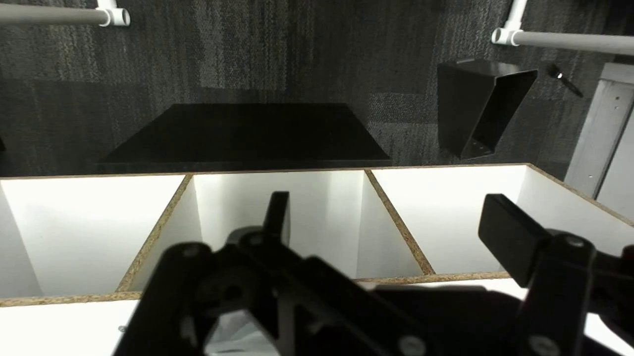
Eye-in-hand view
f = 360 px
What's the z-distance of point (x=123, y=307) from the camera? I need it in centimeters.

33.0 centimeters

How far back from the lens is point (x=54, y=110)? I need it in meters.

1.005 meters

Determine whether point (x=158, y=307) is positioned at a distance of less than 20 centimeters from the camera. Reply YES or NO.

YES

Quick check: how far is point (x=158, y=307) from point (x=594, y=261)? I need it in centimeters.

12.2 centimeters

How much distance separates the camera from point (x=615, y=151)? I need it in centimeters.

122.7 centimeters

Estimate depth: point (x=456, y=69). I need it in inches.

37.5 inches

